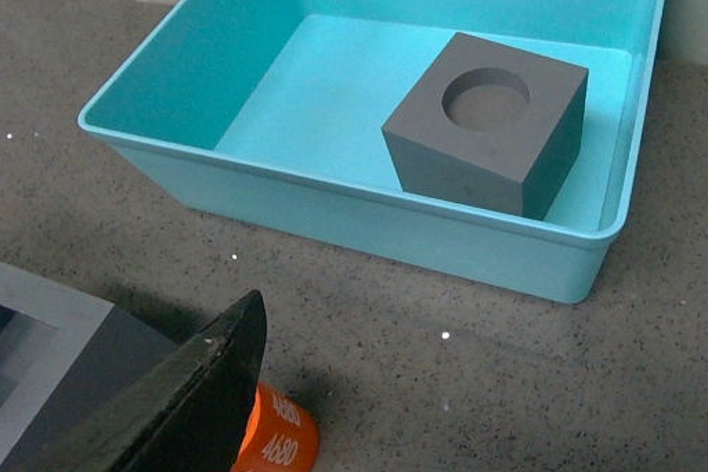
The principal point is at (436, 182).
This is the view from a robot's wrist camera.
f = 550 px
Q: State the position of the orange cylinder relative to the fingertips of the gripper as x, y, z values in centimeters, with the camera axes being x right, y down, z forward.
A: (-8.1, 10.0, 15.6)
